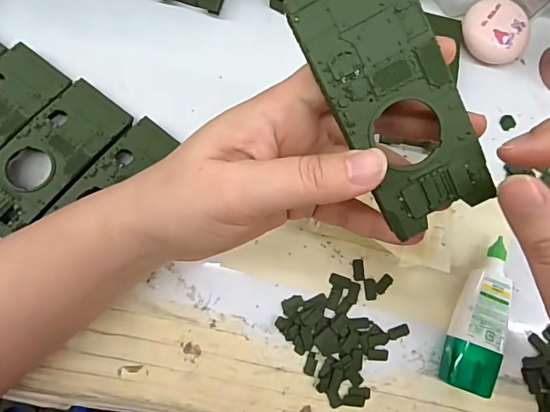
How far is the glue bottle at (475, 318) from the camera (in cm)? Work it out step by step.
Opposite edges: (502, 236), (463, 390)
True span ≈ 10.3 cm
Apparent span = √((502 − 463)² + (390 − 236)²) = 159 px
Focal length ≈ 430 px
Depth = focal length × true span ÷ apparent span = 430 × 10.3 ÷ 159 = 27.9 cm
